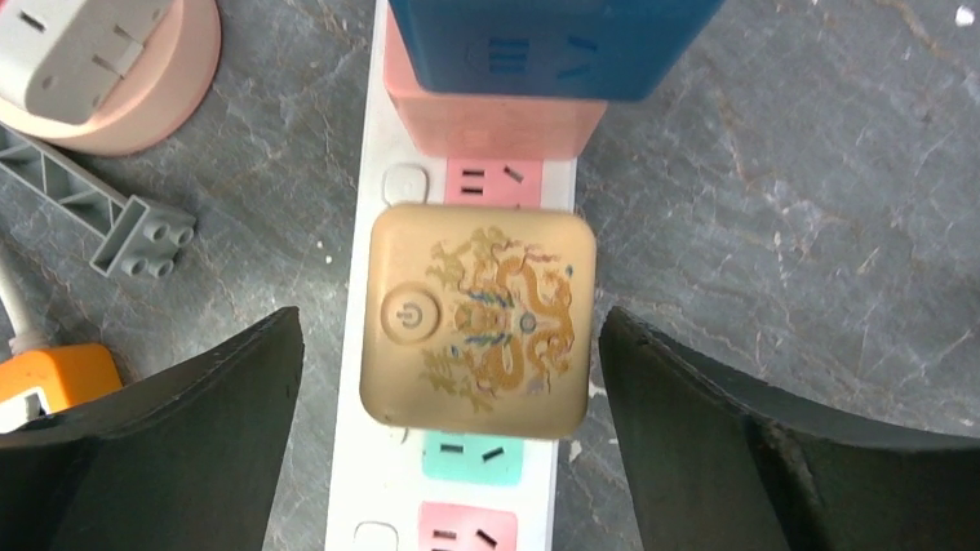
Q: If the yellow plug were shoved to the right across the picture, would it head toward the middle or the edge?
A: The middle.
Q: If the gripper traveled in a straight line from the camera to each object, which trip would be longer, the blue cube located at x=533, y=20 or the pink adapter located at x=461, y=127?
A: The pink adapter.
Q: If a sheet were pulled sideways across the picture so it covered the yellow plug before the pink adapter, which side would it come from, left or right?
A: Left.
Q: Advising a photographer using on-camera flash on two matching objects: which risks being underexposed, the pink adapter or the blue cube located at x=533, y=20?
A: The pink adapter.
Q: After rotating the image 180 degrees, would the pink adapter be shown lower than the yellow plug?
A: Yes.
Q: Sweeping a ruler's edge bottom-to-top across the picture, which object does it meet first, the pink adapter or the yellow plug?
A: The yellow plug.
